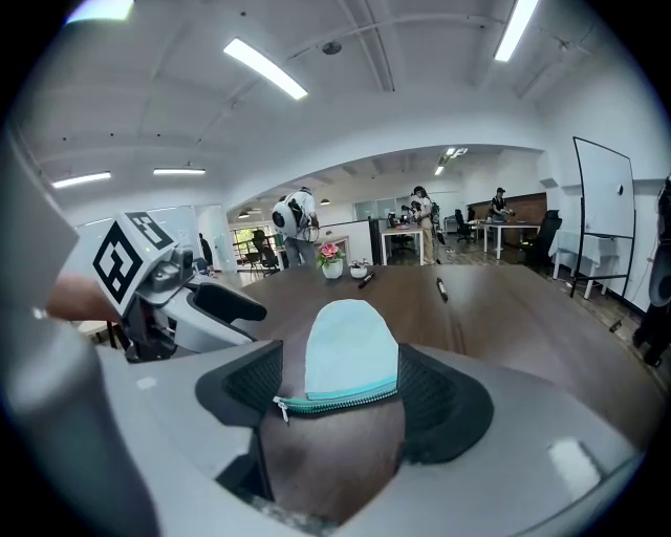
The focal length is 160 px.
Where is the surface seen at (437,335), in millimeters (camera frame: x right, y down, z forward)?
(182, 126, 249)

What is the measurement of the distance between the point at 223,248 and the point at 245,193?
1.89m

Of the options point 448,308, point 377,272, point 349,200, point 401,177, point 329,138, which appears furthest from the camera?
point 349,200

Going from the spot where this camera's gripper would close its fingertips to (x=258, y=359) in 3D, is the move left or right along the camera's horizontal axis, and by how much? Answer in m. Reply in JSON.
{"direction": "left", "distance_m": 0.032}

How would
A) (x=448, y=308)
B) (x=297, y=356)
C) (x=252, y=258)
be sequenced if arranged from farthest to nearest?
(x=252, y=258), (x=448, y=308), (x=297, y=356)

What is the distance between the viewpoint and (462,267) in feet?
1.75

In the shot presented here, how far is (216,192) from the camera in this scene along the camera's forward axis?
3894 mm

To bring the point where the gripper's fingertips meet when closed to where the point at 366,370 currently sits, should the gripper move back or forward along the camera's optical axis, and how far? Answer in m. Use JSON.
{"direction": "forward", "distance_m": 0.086}

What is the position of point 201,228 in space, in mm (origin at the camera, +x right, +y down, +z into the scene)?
(-4079, -1146, 3807)

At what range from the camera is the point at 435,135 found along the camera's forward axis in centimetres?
180.6

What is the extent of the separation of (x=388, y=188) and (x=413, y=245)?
1.97 m

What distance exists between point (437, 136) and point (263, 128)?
364.3 centimetres

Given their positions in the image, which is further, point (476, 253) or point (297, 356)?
point (476, 253)

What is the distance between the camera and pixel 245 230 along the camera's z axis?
4.70 metres

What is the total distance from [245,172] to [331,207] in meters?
2.81

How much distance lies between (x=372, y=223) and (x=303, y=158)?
197.5 cm

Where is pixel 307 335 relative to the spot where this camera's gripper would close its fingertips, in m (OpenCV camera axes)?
(-0.057, 0.091, 0.206)

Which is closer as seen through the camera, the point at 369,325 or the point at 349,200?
the point at 369,325

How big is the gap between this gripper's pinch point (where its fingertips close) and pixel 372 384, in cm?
12.4

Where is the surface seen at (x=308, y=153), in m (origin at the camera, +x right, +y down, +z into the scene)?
(-0.594, -2.280, 2.778)

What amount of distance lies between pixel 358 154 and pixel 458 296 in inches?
114.28

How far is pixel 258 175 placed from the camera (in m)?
3.43

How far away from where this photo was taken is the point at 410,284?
0.48 m

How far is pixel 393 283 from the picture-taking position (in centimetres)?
51.0

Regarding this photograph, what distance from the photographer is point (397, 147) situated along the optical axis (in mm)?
2119

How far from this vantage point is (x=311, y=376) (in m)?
0.20

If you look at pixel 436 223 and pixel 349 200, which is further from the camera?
pixel 349 200
